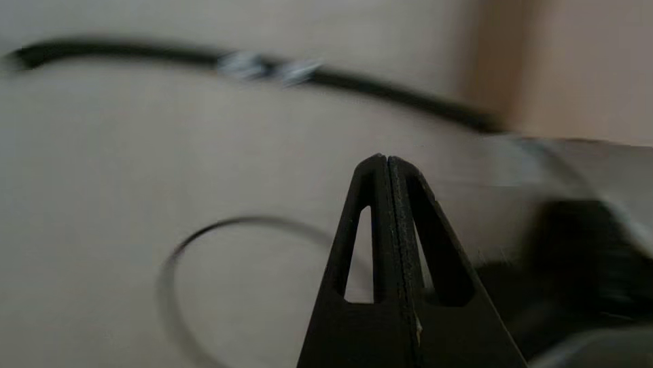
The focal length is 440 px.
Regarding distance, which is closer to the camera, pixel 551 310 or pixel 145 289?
pixel 551 310

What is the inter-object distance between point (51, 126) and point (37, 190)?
8.7cm

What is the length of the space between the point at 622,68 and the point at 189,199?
1.531 feet

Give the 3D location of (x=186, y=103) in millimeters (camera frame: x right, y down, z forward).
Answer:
(-156, -90, 501)

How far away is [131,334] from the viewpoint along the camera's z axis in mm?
636

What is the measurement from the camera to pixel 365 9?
18.19 inches

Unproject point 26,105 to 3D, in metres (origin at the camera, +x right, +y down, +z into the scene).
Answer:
(-0.331, -0.086, 0.501)

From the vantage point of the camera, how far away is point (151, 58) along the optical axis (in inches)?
18.92

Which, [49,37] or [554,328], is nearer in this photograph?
[554,328]

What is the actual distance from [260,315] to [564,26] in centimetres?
50.6

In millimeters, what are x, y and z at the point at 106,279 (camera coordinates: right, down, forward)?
(-291, 127, 595)

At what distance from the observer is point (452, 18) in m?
0.465

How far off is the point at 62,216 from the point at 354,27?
419mm

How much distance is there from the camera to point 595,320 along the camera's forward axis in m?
0.328

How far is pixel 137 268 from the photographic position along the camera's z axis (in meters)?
0.587

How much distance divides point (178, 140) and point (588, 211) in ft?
1.565

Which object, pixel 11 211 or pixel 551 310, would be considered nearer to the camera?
pixel 551 310

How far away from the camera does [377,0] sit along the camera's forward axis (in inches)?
18.04

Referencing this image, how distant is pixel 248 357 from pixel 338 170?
12.90 inches

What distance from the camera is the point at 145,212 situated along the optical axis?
1.818 feet

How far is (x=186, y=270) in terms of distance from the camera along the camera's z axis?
0.590 metres
